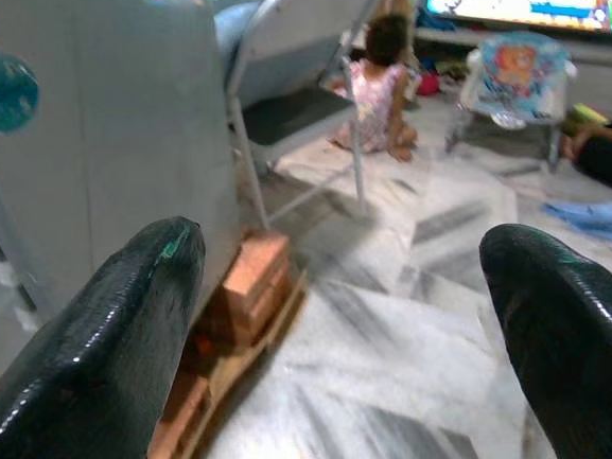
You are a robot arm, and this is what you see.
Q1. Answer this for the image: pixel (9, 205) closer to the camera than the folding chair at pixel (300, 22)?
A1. yep

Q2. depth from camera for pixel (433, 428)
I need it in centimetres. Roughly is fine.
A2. 86 centimetres

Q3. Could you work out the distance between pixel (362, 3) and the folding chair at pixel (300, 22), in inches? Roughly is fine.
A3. 8 inches

